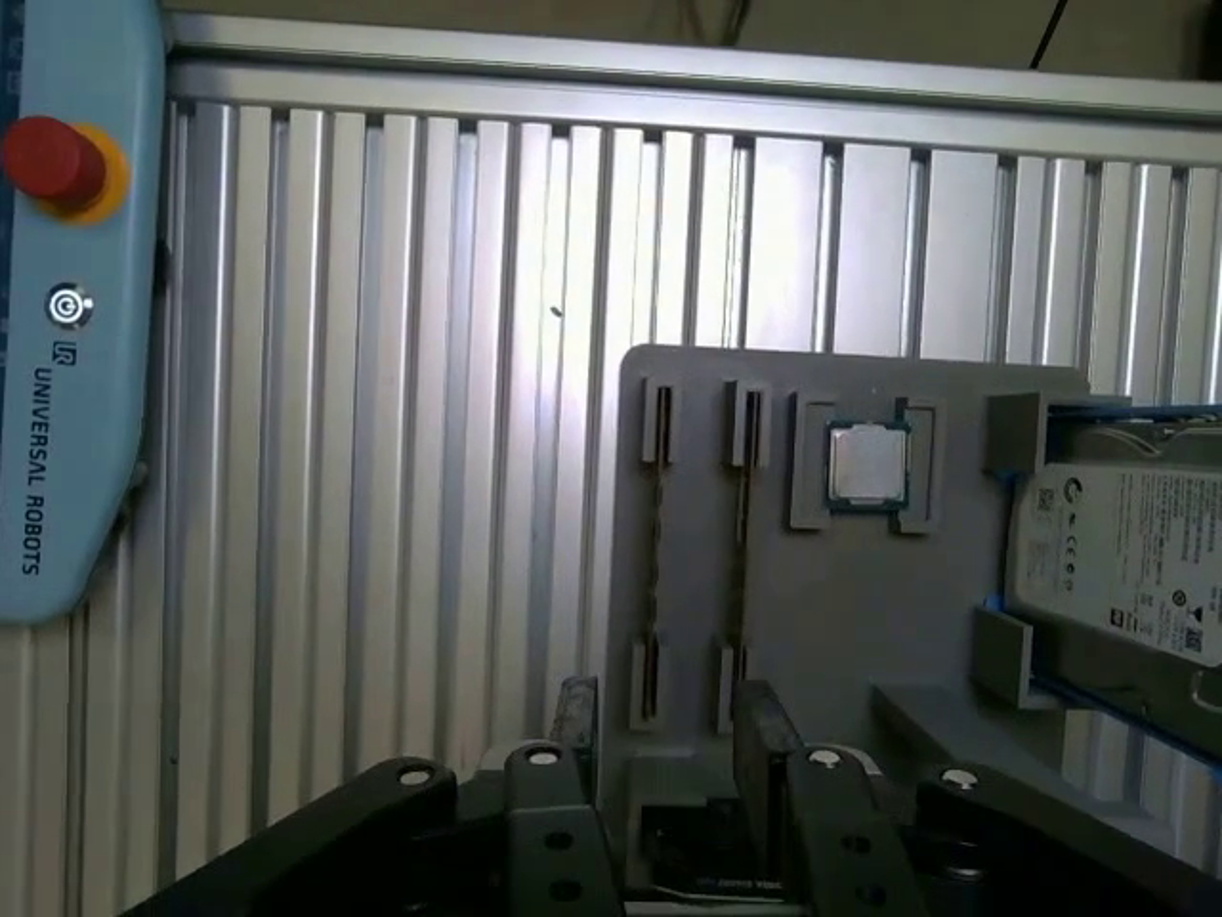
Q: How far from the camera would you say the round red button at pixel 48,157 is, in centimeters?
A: 26.1
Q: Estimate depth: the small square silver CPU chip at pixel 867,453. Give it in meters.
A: 0.314
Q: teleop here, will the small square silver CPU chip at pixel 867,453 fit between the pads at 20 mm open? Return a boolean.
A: False
